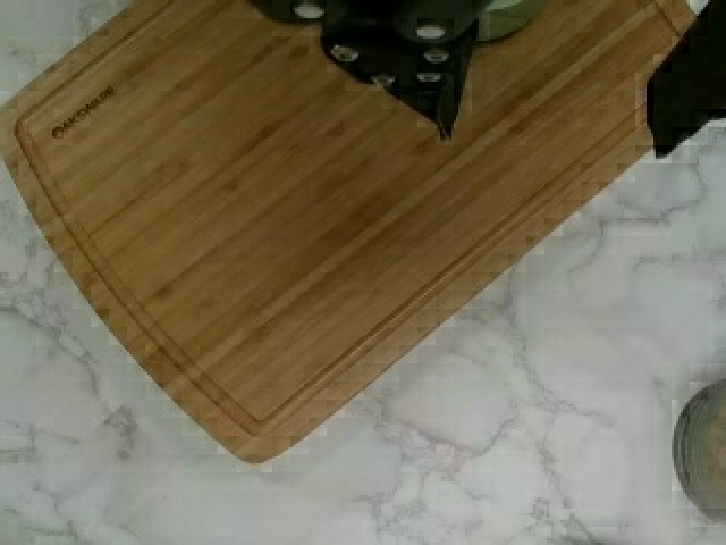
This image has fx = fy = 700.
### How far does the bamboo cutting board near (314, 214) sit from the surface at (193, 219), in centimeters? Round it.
My estimate is 8 centimeters.

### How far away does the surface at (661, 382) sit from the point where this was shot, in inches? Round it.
Somewhere near 17 inches.

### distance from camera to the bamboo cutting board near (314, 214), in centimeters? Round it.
Roughly 45 centimeters.

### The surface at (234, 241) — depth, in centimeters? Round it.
The camera is 45 centimeters from the surface at (234, 241).

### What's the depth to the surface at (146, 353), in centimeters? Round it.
Approximately 45 centimeters.

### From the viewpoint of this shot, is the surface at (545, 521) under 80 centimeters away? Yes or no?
Yes

